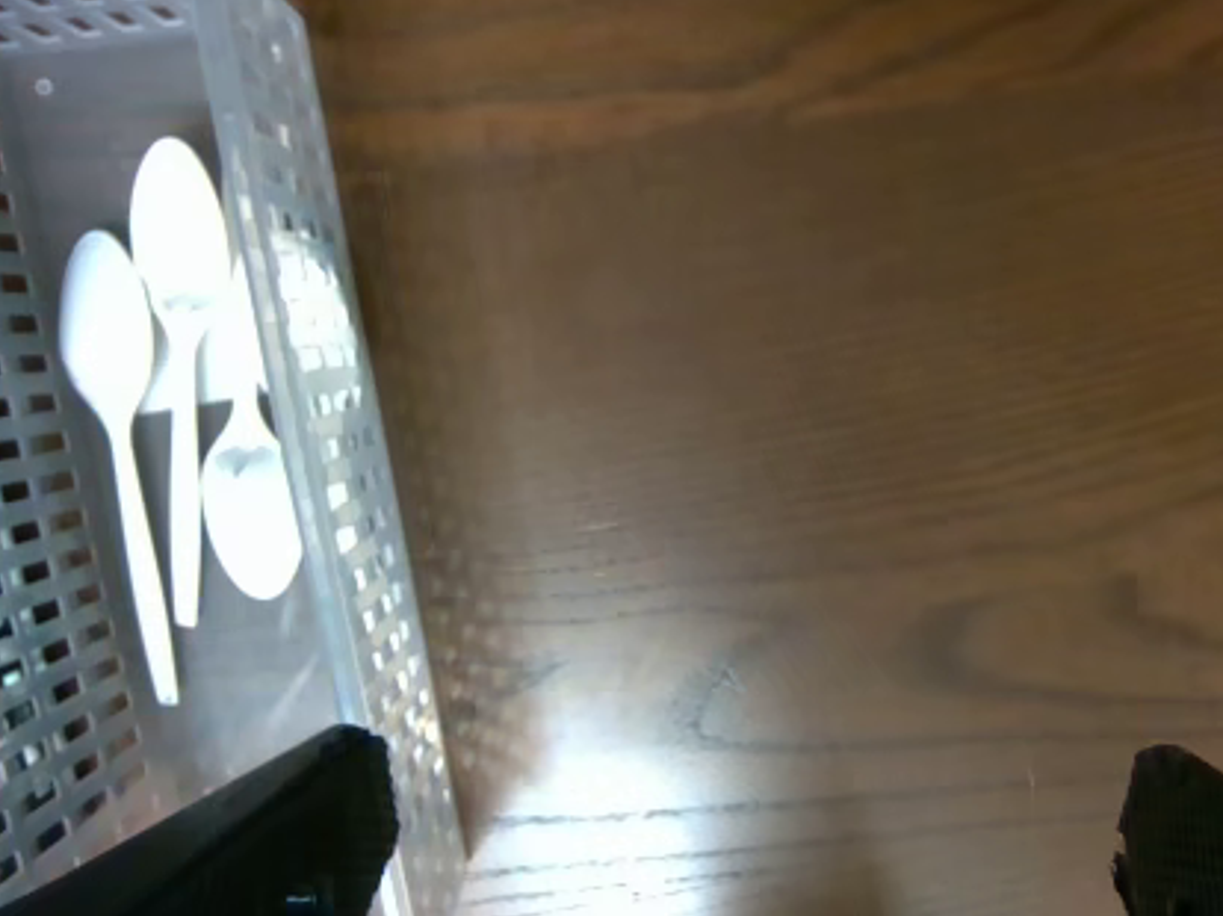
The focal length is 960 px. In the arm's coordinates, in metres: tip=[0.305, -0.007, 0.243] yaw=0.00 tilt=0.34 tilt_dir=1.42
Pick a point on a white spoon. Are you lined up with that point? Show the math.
White spoon: pixel (243, 477)
Where the gripper would land: (715, 495)
Offset right in the image: about -0.166 m
Offset up in the image: about 0.007 m
Image right, in the arm's axes = (cos(yaw), sin(yaw)) = (cos(0.00), sin(0.00)) = (1.000, 0.000)
Image up, in the arm's axes = (-sin(yaw), cos(yaw)) = (0.000, 1.000)
Move = offset right * image right + offset up * image up = -0.166 * (1.000, 0.000) + 0.007 * (0.000, 1.000) = (-0.166, 0.007) m
Target = tip + move = (0.305, -0.007) + (-0.166, 0.007) = (0.139, 0.000) m
Distance to move = sqrt((-0.166)^2 + 0.007^2) = 0.166 m
Lined up (within 0.02 m)? 0.166 >= 0.02, so no
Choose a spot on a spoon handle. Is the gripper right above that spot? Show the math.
Spoon handle: pixel (140, 545)
Where the gripper would land: (715, 495)
Offset right in the image: about -0.204 m
Offset up in the image: about -0.017 m
Image right, in the arm's axes = (cos(yaw), sin(yaw)) = (cos(0.00), sin(0.00)) = (1.000, 0.000)
Image up, in the arm's axes = (-sin(yaw), cos(yaw)) = (0.000, 1.000)
Move = offset right * image right + offset up * image up = -0.204 * (1.000, 0.000) + (-0.017) * (0.000, 1.000) = (-0.204, -0.017) m
Target = tip + move = (0.305, -0.007) + (-0.204, -0.017) = (0.101, -0.024) m
Distance to move = sqrt((-0.204)^2 + (-0.017)^2) = 0.205 m
Lined up (within 0.02 m)? 0.205 >= 0.02, so no
